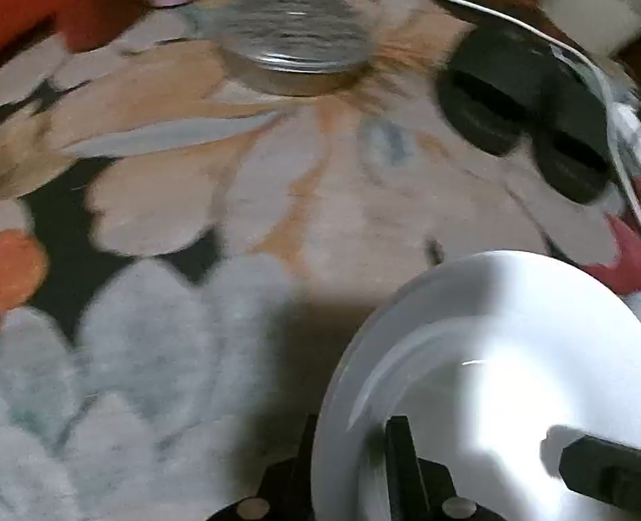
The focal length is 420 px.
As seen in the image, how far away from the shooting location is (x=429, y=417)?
0.415 ft

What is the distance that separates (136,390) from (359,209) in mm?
185

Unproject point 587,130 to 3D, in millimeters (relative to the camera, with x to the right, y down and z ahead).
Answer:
(255, -138, 342)

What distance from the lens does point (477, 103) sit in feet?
1.19

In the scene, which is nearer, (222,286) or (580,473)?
(580,473)

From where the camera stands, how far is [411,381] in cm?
12.6

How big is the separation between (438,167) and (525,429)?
0.800ft

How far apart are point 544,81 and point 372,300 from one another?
0.29 metres

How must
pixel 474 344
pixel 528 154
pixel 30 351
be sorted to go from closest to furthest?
pixel 474 344, pixel 30 351, pixel 528 154

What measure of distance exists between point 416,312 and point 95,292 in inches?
7.78

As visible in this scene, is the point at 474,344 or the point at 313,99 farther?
the point at 313,99

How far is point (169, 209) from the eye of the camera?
0.857 feet

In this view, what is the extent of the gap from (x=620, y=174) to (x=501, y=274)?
39.3cm

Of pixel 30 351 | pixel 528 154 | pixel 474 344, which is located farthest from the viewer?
pixel 528 154

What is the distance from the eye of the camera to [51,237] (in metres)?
0.24

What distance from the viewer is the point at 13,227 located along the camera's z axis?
9.17 inches

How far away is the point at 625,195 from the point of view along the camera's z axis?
1.277 ft

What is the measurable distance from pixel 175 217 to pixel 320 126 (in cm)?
13.1

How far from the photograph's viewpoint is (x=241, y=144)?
0.965 feet

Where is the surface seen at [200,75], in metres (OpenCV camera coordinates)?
(-0.100, -0.154, 0.317)

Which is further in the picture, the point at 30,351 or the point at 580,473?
the point at 30,351

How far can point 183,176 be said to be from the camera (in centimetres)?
27.4

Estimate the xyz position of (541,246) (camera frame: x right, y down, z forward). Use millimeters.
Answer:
(182, -16, 318)
